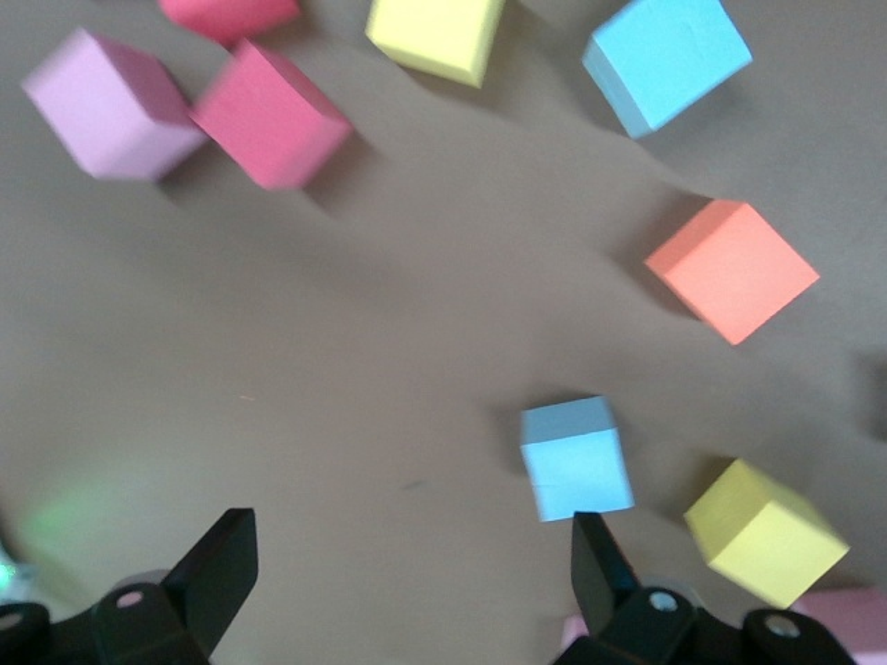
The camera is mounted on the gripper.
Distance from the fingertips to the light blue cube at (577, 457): 8.3 in.
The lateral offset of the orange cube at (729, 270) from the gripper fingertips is 6.8 in to the right.
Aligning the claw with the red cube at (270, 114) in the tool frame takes 3.8 in to the left and 7.2 in up.
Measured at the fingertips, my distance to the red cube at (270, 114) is 10.6 in.
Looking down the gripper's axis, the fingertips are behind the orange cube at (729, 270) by 6.0 in.
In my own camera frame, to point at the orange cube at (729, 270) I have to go up.
